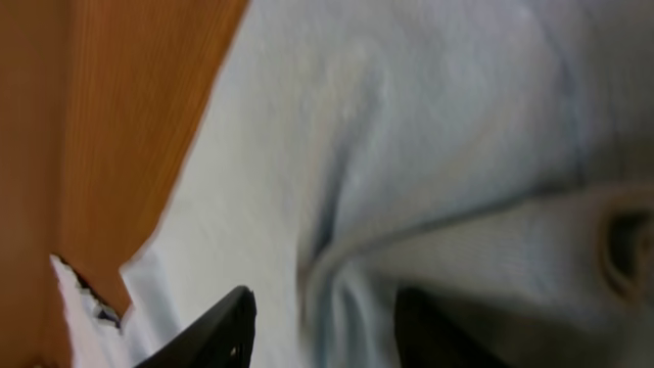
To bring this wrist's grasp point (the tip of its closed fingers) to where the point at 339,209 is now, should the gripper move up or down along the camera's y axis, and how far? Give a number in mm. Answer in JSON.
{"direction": "up", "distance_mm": 26}

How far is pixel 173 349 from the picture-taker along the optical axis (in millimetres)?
60

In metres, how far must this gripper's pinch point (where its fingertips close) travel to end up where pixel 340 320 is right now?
0.03

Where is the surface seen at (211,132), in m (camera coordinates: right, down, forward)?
(-0.049, -0.022, 0.145)

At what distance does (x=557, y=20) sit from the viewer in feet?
0.22

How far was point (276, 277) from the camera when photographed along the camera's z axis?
135 millimetres

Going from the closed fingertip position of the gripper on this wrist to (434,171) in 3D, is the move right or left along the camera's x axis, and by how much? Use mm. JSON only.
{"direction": "right", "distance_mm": 29}

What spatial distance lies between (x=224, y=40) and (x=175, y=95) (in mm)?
45

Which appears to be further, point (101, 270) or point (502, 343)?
point (101, 270)

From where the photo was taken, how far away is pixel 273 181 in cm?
12.6

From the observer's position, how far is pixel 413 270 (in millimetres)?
96

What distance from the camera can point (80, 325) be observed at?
0.35 m

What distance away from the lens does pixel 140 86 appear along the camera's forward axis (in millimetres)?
176

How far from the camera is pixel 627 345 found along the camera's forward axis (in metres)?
0.07

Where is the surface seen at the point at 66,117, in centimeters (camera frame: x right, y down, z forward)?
(-20.4, -5.2, 26.0)

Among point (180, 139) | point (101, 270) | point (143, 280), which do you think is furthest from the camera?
point (101, 270)

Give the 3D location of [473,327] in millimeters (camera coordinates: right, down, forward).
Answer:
(40, 39, 88)

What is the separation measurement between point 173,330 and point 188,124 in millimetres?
135

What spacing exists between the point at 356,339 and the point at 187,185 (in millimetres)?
108

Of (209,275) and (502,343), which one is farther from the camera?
(209,275)

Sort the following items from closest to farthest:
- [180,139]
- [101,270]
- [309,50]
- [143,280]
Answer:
[309,50], [180,139], [143,280], [101,270]

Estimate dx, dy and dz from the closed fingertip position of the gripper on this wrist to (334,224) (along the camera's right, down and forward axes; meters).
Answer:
(0.004, -0.021, 0.017)

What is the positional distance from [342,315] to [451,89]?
0.08m

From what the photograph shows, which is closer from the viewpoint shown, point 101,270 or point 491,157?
point 491,157

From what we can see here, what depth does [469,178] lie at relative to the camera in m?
0.08

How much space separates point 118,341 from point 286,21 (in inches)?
11.87

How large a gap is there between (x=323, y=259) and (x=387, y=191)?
1.45 inches
